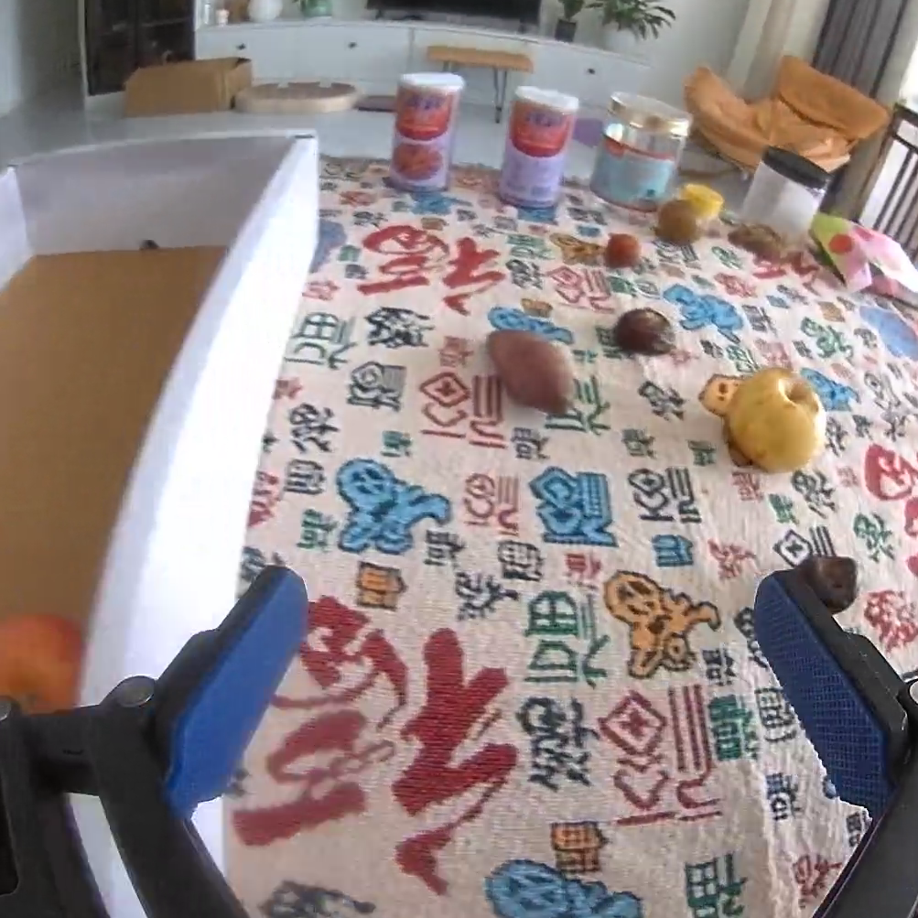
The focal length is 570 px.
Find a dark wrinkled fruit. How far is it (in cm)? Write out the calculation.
Position in the image: (643, 330)
Edge pixels: (614, 331), (673, 331)
Size in the image = 673 − 614 = 59 px
Actual size ≈ 4.4 cm
Depth = focal length × actual size ÷ size in the image = 570 × 4.4 ÷ 59 = 42.5 cm
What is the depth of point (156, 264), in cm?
37.5
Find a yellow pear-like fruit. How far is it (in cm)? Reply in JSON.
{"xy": [775, 413], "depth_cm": 32.2}
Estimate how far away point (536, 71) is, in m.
2.397
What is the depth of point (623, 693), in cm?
23.1
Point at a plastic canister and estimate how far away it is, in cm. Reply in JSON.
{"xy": [425, 94], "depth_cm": 46.8}
